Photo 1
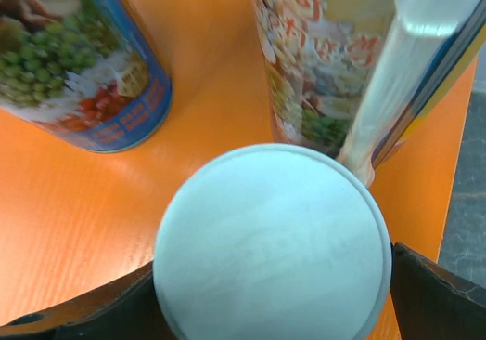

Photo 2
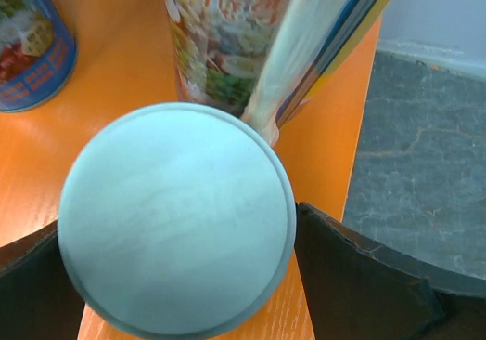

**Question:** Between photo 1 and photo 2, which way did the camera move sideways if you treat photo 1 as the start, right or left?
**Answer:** right

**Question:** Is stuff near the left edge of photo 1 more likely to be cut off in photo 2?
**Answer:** yes

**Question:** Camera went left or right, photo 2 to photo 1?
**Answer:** left

